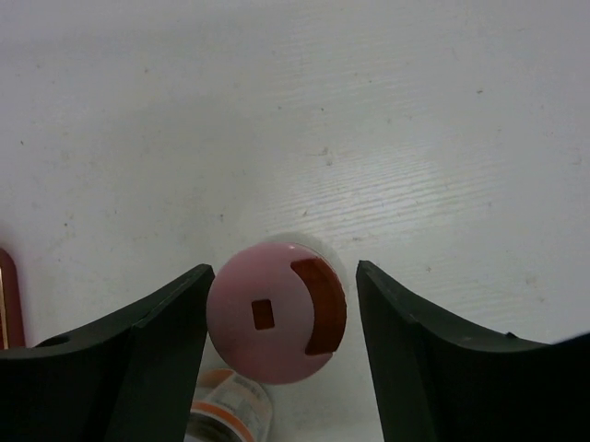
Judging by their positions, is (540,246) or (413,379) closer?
(413,379)

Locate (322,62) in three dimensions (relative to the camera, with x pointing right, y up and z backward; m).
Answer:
(0.017, 0.106, -0.236)

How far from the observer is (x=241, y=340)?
11.8 centimetres

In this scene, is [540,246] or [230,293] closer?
[230,293]

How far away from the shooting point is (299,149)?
0.232 meters

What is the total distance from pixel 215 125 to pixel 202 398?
0.161 meters

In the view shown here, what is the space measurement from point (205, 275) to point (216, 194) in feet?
0.337

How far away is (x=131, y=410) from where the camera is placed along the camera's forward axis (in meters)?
0.078

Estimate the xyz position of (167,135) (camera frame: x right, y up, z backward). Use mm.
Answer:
(-85, 58, -236)

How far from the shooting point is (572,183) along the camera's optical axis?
0.222 meters

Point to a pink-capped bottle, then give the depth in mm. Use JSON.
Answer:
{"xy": [276, 318], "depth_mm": 118}

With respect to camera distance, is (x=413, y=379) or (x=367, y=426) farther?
(x=367, y=426)

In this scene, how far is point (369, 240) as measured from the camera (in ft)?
0.737

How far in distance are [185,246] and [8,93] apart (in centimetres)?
16.3

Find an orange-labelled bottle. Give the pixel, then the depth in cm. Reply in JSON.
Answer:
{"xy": [230, 409], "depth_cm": 16.9}

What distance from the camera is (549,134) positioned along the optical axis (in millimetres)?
225

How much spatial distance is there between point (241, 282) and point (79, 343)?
0.054 meters

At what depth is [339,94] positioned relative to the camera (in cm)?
23.4

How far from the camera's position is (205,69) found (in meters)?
0.239
